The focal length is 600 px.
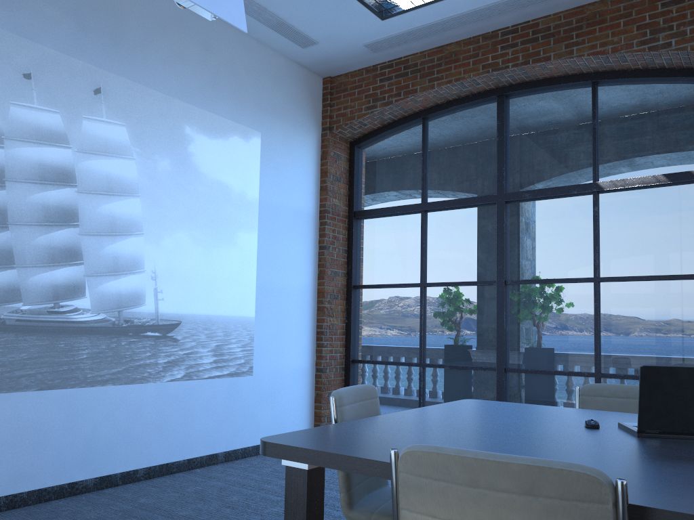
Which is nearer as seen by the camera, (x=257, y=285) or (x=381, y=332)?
(x=257, y=285)

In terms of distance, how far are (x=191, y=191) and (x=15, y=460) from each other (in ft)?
8.02

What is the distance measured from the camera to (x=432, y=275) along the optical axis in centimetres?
625

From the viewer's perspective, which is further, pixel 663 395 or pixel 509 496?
pixel 663 395

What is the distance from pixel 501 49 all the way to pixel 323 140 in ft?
6.87

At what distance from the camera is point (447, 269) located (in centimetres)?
615

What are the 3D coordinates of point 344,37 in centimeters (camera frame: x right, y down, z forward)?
(-2, -236, 576)

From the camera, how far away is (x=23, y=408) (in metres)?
3.96

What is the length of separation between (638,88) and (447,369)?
3.10 m

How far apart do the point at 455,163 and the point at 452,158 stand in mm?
62

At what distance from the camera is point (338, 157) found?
672 cm

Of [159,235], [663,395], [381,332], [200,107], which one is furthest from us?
[381,332]

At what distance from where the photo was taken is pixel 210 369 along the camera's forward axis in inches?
207

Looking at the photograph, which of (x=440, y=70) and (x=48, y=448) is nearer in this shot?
(x=48, y=448)

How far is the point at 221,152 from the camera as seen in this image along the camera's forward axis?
17.8ft

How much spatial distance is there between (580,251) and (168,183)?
3.64 metres

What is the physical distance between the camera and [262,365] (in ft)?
19.0

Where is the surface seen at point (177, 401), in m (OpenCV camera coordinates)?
(-1.40, 0.97, 4.97)

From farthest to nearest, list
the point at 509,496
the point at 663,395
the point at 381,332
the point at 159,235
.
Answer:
the point at 381,332 → the point at 159,235 → the point at 663,395 → the point at 509,496

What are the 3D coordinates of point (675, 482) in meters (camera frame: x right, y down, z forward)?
(0.89, 0.54, 1.62)

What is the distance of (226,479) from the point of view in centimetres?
476

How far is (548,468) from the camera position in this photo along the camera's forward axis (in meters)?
1.31

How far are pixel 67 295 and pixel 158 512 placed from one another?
1.62m
